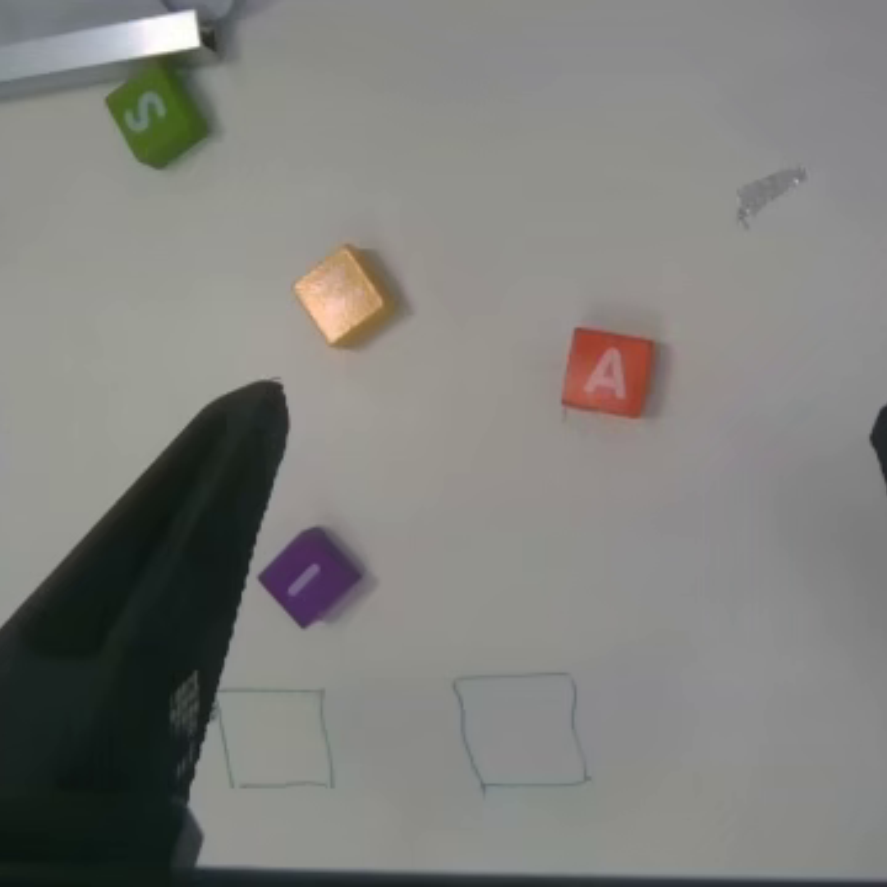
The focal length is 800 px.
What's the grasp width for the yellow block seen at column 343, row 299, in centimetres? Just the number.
2.8

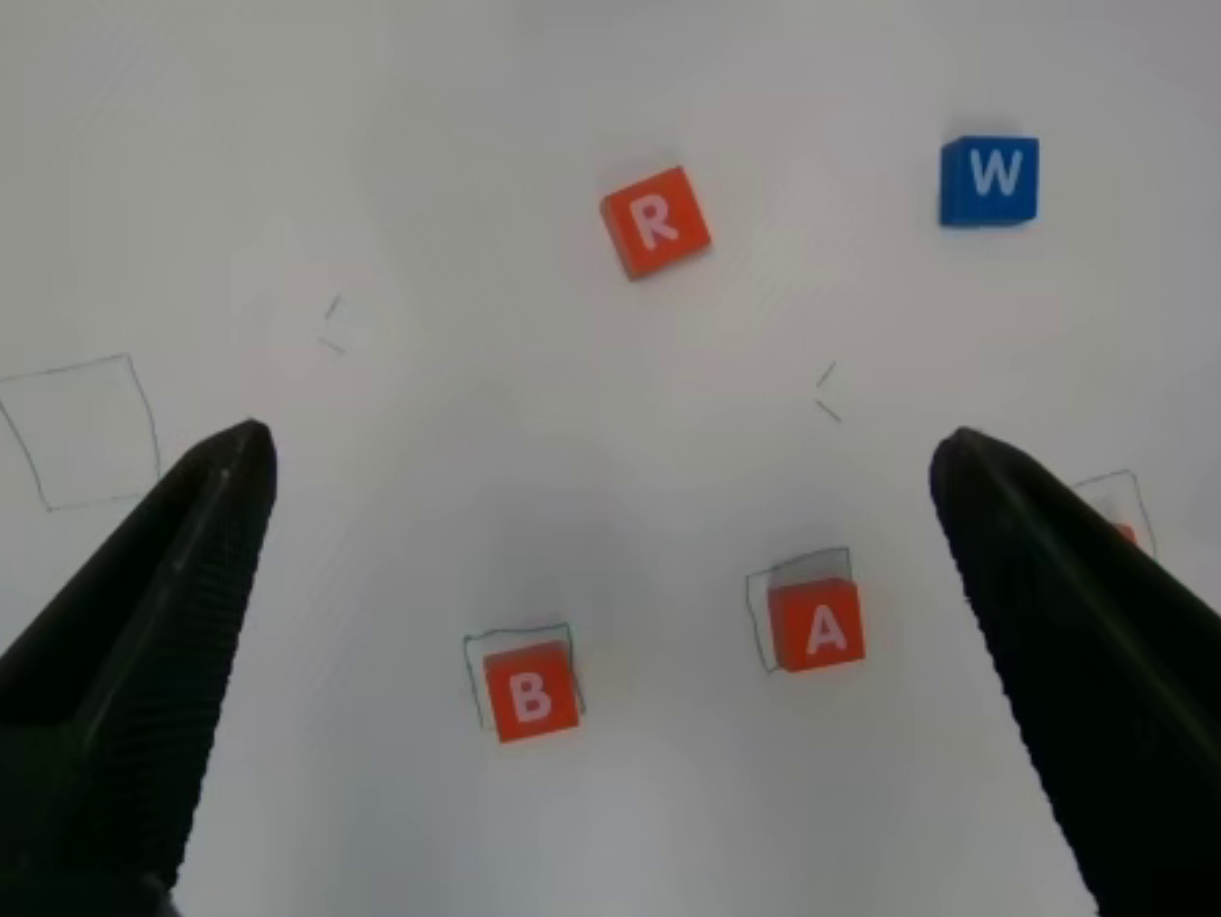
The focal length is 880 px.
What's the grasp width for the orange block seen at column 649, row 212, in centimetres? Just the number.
3.1

